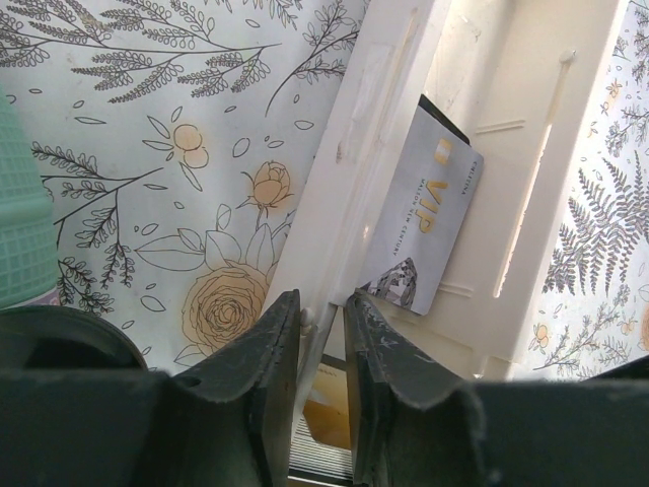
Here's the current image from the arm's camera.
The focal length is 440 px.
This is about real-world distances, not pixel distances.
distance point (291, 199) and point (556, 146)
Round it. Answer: ~5 in
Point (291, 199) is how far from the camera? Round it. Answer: The depth is 8 in.
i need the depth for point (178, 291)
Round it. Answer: It's roughly 7 in from the lens.
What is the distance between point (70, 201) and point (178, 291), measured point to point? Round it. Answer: Just about 2 in.
